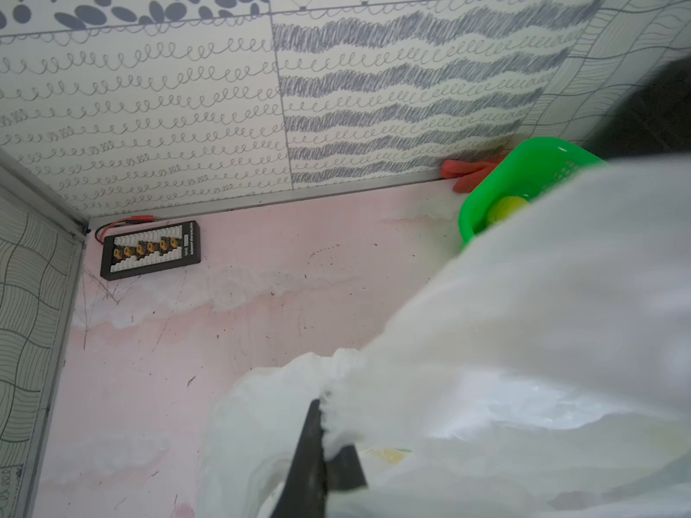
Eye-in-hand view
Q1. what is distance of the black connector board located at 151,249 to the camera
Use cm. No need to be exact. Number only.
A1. 44

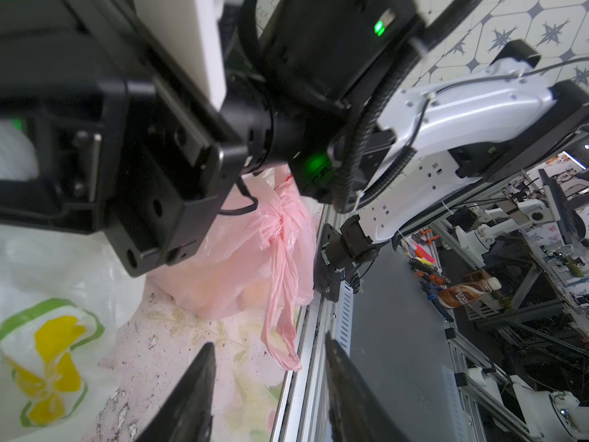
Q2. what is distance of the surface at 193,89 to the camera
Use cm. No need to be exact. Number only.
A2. 8

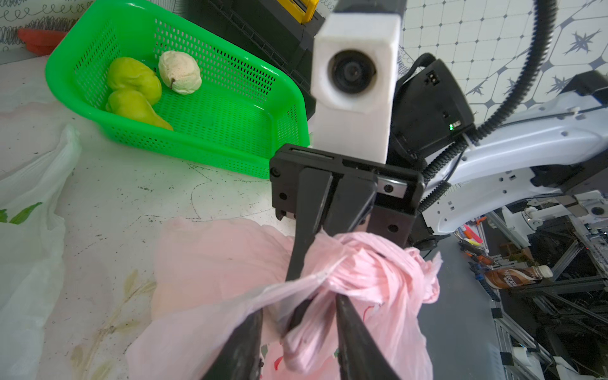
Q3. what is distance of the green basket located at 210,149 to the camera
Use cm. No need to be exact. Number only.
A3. 32

